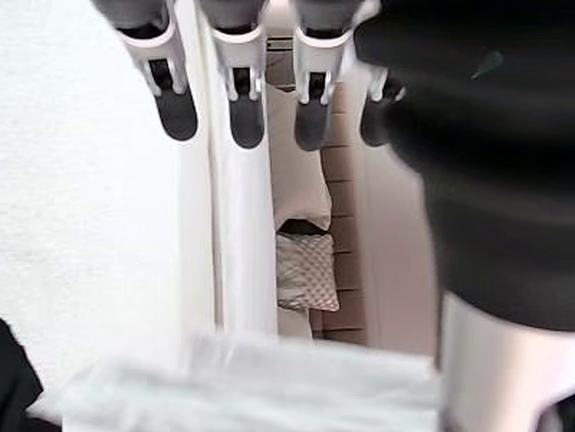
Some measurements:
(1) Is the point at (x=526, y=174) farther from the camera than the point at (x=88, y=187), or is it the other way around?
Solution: the point at (x=88, y=187)
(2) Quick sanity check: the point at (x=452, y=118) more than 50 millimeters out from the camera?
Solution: yes
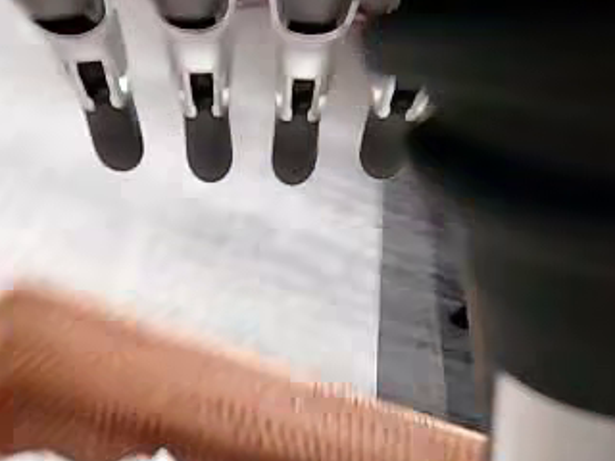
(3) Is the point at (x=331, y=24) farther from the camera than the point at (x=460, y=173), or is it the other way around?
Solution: the point at (x=331, y=24)
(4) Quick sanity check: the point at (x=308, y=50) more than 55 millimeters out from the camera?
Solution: yes
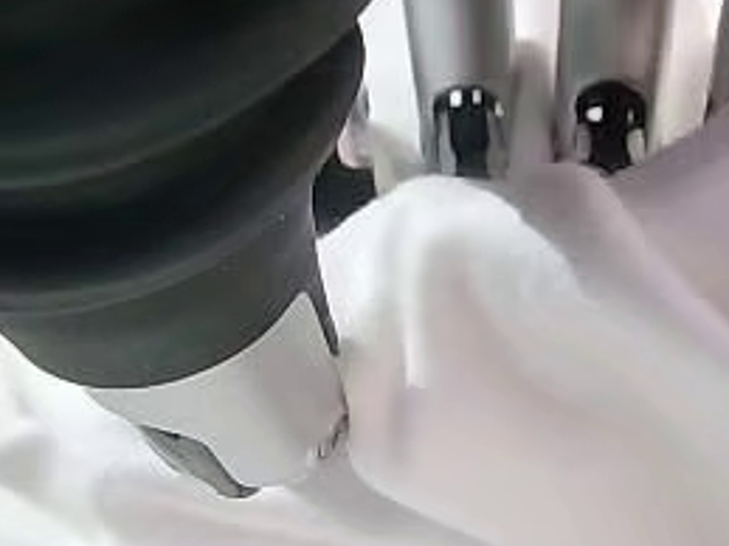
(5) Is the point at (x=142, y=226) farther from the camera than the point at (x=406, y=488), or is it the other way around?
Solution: the point at (x=406, y=488)
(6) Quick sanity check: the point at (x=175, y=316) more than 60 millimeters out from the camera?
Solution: yes
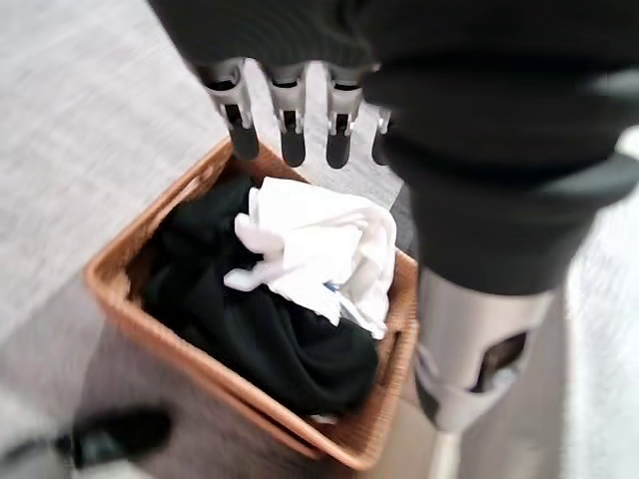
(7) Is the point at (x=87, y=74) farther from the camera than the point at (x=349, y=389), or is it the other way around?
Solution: the point at (x=87, y=74)
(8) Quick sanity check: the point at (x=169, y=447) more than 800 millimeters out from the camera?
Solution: no
